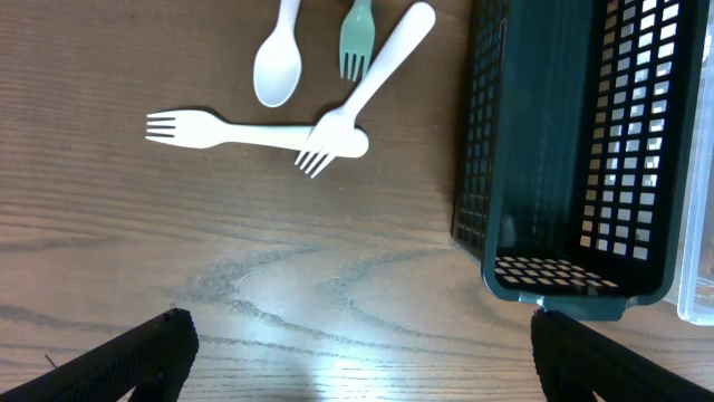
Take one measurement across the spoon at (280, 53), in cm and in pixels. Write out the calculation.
Real size: about 3.0 cm
Opposite edges: (257, 53), (299, 53)
Size in pixels = 299 - 257 = 42 px
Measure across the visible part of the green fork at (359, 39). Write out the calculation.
Real size: about 2.5 cm
Opposite edges: (340, 38), (373, 41)
Size in pixels = sqrt((373 - 340)^2 + (41 - 38)^2) = 33 px
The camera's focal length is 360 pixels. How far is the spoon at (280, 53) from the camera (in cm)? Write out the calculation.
Distance = focal length * real size / size in pixels = 360 * 3.0 / 42 = 25.7 cm
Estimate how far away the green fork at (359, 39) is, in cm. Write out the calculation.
Distance = focal length * real size / size in pixels = 360 * 2.5 / 33 = 27.3 cm
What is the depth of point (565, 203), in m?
0.305
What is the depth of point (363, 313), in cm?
29.1
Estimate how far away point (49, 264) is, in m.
0.256
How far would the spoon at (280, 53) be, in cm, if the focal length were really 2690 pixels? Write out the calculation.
Distance = focal length * real size / size in pixels = 2690 * 3.0 / 42 = 192.1 cm
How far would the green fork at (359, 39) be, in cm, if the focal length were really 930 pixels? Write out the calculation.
Distance = focal length * real size / size in pixels = 930 * 2.5 / 33 = 70.5 cm
